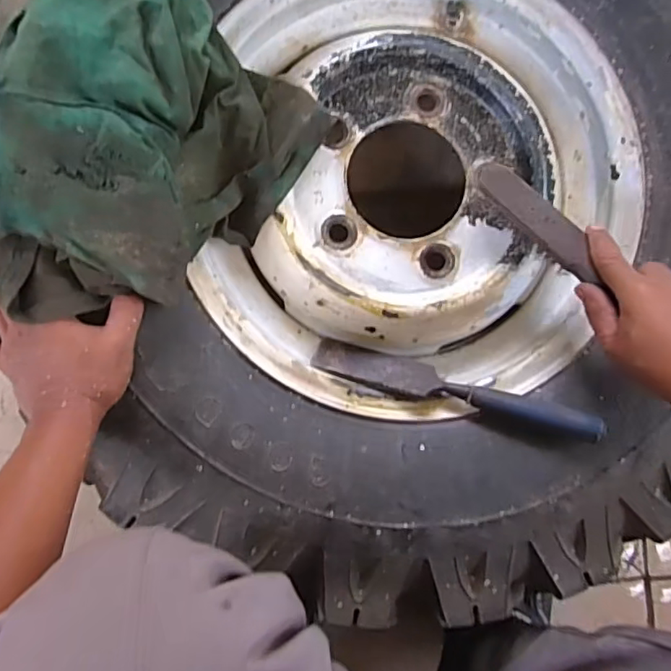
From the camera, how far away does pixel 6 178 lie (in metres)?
0.387

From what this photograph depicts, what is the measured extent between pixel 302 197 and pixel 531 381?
0.268 metres

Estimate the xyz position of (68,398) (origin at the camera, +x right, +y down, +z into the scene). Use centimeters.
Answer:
(-19.3, 4.4, 41.8)

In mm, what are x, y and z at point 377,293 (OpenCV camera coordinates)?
(39, -42, 535)

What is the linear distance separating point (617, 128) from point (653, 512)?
1.150ft

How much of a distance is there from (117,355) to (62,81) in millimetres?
203

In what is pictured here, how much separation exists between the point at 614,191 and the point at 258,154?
341 millimetres

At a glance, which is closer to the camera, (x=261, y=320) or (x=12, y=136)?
(x=12, y=136)

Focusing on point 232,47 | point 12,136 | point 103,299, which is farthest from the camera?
point 232,47

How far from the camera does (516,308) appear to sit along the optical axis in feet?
1.857

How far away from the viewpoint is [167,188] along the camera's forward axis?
421 mm

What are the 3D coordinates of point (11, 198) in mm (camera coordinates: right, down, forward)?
(-229, -98, 395)

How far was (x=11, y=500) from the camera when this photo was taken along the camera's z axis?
0.357m

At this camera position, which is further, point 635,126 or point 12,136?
point 635,126

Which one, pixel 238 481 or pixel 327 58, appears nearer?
pixel 238 481

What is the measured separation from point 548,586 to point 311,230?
372 millimetres

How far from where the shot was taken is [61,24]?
1.283 ft

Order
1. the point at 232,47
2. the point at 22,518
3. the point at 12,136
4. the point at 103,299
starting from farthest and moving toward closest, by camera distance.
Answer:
the point at 232,47 → the point at 103,299 → the point at 12,136 → the point at 22,518

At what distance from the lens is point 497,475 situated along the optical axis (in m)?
0.489

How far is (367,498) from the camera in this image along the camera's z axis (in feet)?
1.559

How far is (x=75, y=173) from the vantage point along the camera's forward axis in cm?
40.0

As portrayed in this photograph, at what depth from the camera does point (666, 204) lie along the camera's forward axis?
0.517 metres

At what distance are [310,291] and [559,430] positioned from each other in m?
0.245
